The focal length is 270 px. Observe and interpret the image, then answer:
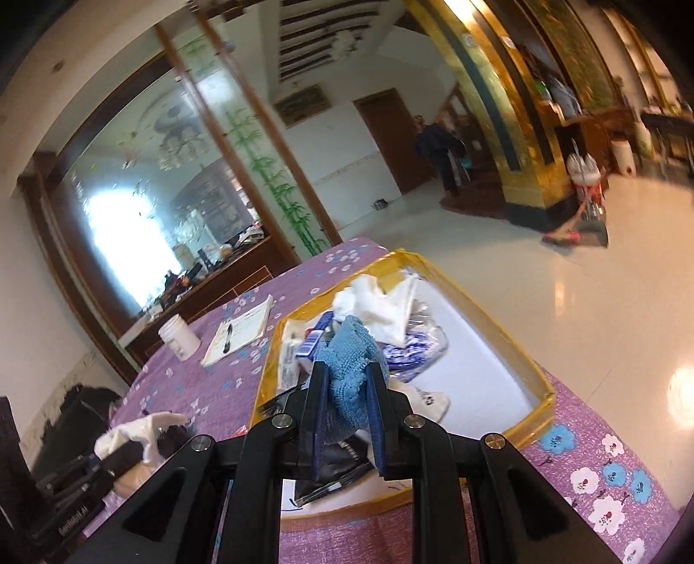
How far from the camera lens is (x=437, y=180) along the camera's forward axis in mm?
4416

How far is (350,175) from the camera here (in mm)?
4327

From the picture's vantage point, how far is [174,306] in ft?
4.053

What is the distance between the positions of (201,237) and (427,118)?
4894 mm

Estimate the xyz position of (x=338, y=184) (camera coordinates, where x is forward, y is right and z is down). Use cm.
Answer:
(433.2, -5.6, -199.9)

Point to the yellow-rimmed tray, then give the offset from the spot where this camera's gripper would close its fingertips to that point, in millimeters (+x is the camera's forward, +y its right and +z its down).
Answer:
[538,382], offset (-5, 118, 14)

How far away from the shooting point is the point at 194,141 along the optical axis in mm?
1125

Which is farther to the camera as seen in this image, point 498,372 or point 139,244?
point 139,244

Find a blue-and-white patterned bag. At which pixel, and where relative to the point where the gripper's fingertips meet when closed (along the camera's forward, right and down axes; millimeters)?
[412,347], offset (97, 61, 5)

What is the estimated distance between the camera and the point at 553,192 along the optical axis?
1.395m

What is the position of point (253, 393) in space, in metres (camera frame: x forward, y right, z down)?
(0.352, -0.127, 0.135)

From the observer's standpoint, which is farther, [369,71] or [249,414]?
[369,71]

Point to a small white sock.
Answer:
(427, 401)

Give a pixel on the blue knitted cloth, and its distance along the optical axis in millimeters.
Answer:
[349,360], 116 millimeters

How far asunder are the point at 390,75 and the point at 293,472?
5713mm

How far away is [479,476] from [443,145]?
3.176 m

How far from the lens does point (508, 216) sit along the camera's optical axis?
1865mm

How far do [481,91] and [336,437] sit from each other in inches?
84.61

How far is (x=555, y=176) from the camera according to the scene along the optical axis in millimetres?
1350

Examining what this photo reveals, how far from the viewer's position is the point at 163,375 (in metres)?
0.620

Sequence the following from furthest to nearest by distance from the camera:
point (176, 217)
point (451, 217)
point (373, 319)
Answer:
point (451, 217) > point (176, 217) > point (373, 319)
